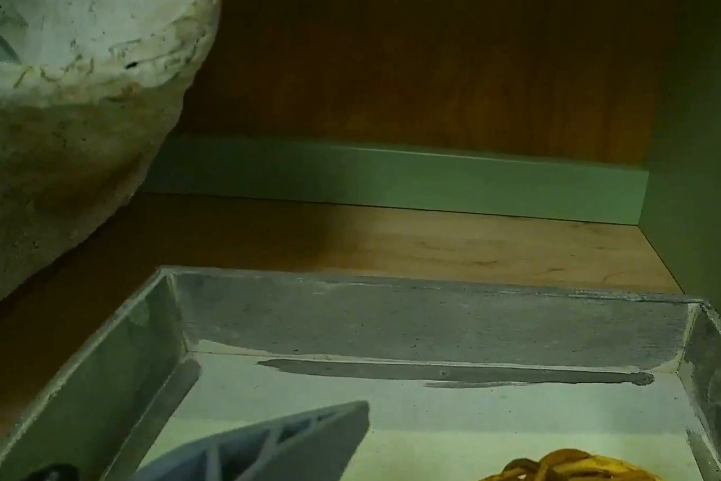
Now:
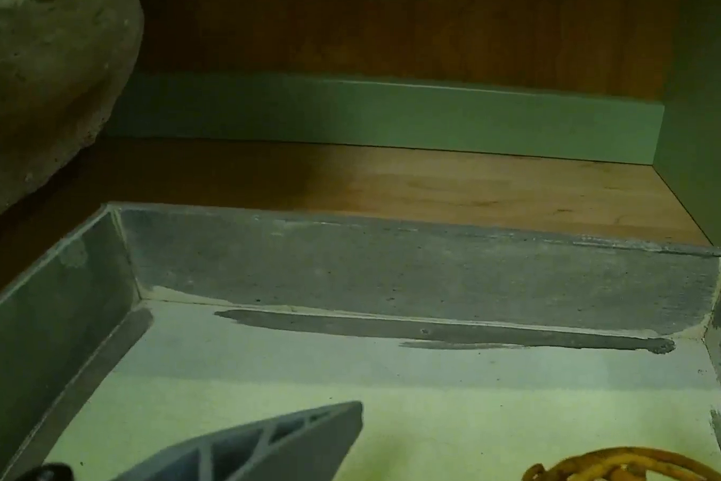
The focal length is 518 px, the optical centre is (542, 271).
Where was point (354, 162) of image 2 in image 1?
[368, 222]
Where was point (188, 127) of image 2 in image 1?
[213, 187]
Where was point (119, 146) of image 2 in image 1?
[146, 204]
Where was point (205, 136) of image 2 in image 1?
[229, 196]
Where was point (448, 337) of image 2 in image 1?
[462, 381]
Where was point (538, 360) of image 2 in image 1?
[540, 400]
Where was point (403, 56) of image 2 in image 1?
[413, 126]
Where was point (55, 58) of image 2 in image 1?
[127, 141]
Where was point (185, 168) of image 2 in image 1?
[213, 226]
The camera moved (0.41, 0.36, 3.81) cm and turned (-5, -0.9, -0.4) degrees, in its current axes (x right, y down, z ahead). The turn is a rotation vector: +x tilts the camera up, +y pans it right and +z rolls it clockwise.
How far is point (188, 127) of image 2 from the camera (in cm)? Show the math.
Same point in image 1: (213, 187)
Lens distortion: too large to triangulate
Estimated depth ≈ 38.6 cm
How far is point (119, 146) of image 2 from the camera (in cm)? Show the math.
Same point in image 1: (146, 204)
Lens distortion: too large to triangulate
Estimated depth ≈ 36.8 cm
